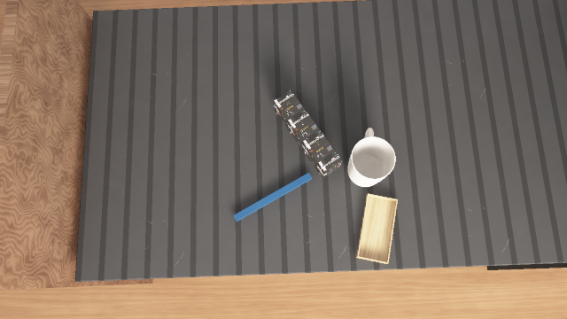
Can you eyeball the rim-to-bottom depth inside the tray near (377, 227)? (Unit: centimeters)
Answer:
1.5
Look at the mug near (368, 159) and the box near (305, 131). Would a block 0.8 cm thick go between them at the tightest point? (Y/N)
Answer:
Y.
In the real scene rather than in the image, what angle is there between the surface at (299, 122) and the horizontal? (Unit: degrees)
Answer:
0
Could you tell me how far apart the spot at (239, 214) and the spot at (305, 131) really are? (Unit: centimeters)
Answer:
21.8
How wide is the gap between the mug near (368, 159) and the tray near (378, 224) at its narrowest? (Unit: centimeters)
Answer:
1.6
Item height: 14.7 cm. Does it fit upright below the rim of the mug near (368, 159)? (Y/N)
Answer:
N.
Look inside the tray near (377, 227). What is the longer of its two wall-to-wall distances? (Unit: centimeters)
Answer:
12.8
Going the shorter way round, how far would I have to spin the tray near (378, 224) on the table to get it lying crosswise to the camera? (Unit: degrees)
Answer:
79
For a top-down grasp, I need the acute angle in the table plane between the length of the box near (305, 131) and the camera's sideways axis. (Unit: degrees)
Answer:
56
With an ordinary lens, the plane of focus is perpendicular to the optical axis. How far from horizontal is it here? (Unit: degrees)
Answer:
14
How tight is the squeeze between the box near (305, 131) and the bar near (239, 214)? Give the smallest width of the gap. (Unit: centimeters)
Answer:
1.9
